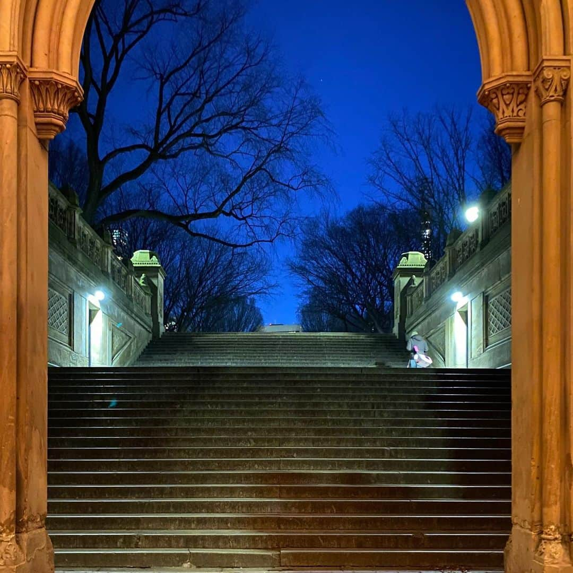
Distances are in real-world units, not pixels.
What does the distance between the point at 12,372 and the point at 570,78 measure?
4.56 metres

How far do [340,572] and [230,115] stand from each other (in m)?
20.1

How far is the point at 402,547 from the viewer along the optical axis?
762 centimetres

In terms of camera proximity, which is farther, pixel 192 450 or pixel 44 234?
pixel 192 450

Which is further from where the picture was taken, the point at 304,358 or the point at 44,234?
the point at 304,358

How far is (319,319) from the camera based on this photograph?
56000 mm

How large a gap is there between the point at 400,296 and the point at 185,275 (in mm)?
16889

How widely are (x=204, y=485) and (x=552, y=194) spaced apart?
5.48 metres

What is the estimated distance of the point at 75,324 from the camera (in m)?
16.2

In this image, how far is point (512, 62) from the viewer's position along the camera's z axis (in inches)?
220

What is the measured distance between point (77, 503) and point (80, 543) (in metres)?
0.76

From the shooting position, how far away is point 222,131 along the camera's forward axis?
24.8m

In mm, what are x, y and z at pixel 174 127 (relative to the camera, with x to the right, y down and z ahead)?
(-3821, -5436, 24656)

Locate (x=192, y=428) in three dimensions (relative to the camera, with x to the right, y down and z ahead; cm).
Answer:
(-133, 202, 1022)

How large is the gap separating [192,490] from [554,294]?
5195 millimetres

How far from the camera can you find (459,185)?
32250mm

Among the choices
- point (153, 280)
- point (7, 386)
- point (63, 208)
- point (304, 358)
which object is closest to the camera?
point (7, 386)

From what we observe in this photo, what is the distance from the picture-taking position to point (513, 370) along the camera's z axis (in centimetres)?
571

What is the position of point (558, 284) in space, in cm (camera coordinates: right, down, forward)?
(198, -2, 523)

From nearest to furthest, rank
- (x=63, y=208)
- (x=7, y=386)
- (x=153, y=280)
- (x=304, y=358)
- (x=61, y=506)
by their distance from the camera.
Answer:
(x=7, y=386)
(x=61, y=506)
(x=63, y=208)
(x=304, y=358)
(x=153, y=280)

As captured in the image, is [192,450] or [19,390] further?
[192,450]

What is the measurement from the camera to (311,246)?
1586 inches

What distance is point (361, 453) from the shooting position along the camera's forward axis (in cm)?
962
